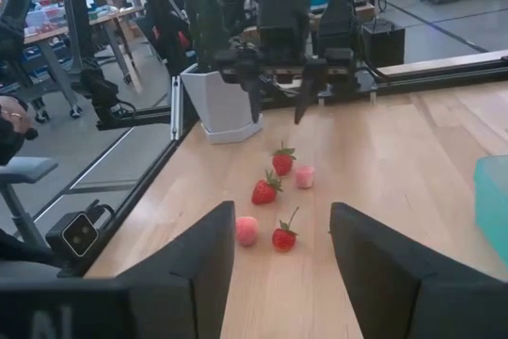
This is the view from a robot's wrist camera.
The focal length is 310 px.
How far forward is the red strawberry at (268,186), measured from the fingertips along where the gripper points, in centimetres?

29.0

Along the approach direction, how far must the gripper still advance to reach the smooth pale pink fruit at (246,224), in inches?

8.6

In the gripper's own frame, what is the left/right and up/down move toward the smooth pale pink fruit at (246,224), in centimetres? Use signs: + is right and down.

[-2.4, 13.2]

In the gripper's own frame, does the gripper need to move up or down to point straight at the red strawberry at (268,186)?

down

